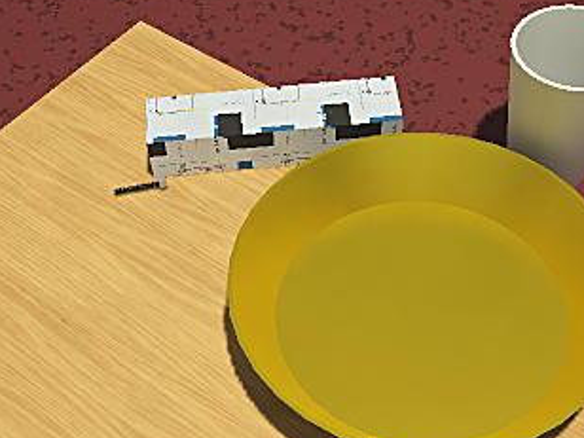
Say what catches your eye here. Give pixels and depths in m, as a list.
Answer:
- cup (573, 59): 0.645 m
- pan (418, 328): 0.586 m
- box (266, 124): 0.660 m

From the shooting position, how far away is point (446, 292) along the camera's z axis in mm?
603

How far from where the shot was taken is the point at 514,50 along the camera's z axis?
59.6 centimetres

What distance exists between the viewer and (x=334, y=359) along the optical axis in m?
0.575

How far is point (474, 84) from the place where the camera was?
0.734 m

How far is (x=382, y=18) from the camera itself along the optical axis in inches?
31.09

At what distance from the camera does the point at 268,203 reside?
1.995ft

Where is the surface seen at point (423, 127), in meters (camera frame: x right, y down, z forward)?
(0.099, -0.068, 0.707)

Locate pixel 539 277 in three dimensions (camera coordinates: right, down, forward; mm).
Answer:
(161, 38, 607)

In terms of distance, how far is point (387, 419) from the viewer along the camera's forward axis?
54.7 cm

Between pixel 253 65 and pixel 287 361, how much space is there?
282mm

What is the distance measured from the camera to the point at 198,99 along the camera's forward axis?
0.679 metres
